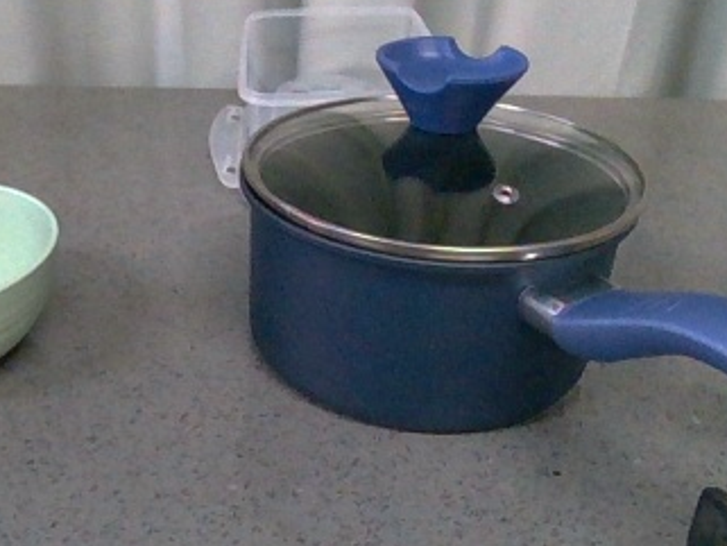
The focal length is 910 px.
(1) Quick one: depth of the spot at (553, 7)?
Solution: 75.8cm
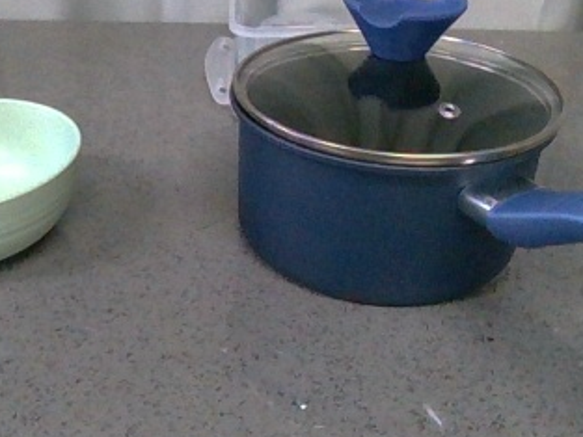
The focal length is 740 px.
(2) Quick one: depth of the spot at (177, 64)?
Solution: 65.7cm
